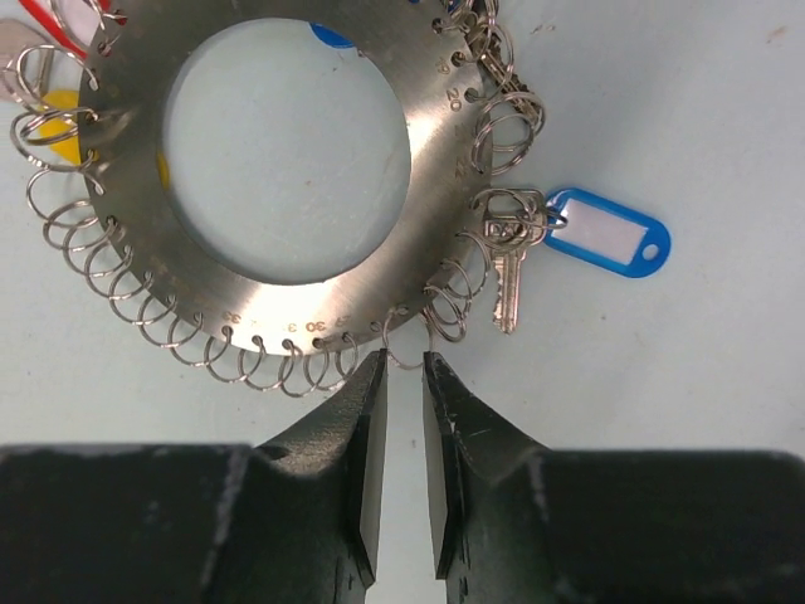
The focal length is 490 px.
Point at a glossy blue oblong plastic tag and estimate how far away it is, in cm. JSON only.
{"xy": [608, 235], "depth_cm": 17.7}
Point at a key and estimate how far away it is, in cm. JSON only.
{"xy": [505, 227], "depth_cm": 17.5}
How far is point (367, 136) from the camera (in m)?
0.17
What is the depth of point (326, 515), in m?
0.05
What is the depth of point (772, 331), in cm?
18.9
